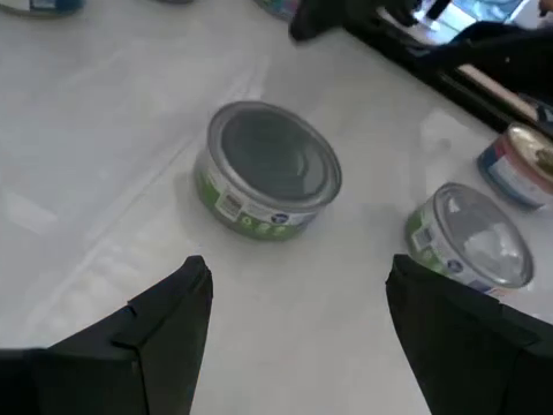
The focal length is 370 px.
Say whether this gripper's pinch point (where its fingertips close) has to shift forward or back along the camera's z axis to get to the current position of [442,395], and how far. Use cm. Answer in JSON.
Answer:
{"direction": "back", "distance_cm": 3.1}

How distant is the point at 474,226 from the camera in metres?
0.264

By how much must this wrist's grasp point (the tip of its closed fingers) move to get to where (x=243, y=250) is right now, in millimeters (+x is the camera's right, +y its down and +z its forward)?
(-25, 4, 102)

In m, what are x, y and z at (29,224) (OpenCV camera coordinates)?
(-0.115, 0.008, 0.168)

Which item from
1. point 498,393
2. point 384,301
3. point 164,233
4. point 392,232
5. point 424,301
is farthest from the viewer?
point 392,232

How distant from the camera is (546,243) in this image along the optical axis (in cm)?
36.7

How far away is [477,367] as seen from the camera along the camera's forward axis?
0.068 metres

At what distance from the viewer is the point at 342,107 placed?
35.7 centimetres

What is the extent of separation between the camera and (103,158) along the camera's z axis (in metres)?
0.207

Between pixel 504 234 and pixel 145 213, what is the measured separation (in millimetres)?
246

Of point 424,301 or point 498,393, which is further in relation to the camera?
point 424,301

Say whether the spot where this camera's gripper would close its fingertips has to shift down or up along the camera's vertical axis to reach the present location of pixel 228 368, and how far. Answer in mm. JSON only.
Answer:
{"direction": "down", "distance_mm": 54}

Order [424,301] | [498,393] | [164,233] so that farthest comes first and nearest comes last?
[164,233] → [424,301] → [498,393]

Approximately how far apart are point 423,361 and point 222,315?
0.381 feet

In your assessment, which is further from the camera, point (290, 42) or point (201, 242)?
point (290, 42)

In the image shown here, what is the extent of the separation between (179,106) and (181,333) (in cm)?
21.2

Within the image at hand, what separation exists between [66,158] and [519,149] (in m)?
0.380

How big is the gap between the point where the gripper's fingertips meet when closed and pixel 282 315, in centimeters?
9.6

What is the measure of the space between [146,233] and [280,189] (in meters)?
0.074

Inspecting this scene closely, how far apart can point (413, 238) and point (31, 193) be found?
23.8 cm

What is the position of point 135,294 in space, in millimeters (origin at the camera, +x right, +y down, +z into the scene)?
(-66, 41, 171)

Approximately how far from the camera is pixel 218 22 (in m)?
0.351

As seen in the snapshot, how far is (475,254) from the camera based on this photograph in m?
0.246

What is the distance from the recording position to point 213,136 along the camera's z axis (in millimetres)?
206

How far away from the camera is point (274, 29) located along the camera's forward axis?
39.4 cm

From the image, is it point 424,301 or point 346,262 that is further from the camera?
point 346,262

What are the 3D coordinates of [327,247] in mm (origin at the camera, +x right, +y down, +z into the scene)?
(33, 26, 241)
